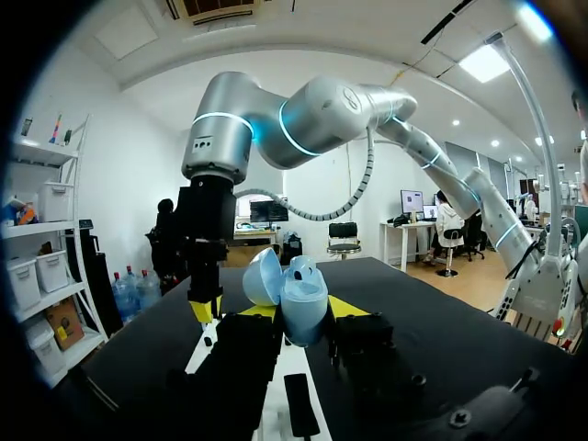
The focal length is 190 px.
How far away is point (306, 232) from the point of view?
9.395 feet

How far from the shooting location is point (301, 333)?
9.4 centimetres

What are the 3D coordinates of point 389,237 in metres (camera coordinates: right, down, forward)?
(1.319, 0.202, 2.774)

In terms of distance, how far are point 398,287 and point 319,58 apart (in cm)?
209.6

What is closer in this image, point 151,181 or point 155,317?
point 155,317

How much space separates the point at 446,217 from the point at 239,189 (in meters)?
2.91

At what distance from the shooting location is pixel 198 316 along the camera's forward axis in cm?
20.1

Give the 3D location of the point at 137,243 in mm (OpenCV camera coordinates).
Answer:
(-2045, 230, 1725)

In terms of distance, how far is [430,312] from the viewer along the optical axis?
0.900 feet

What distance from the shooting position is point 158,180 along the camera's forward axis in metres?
2.20

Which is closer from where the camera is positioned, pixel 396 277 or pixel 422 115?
pixel 396 277

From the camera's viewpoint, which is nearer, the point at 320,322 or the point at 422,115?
the point at 320,322

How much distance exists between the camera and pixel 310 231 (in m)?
2.87

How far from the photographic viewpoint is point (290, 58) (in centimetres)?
141.4

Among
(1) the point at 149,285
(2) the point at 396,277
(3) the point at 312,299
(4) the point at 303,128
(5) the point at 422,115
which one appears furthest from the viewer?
(5) the point at 422,115

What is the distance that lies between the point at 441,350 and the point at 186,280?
65.9 cm

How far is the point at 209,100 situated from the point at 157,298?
6.366 ft

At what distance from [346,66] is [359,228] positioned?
7.349ft

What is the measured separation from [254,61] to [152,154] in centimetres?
185.4

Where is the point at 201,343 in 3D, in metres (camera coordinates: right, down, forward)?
(-0.154, 0.180, 0.222)

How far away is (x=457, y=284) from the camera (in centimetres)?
162.0

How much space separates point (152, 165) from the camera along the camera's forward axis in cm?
200.5

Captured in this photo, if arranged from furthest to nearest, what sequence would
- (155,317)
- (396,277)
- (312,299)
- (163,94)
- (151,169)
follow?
1. (151,169)
2. (163,94)
3. (396,277)
4. (155,317)
5. (312,299)
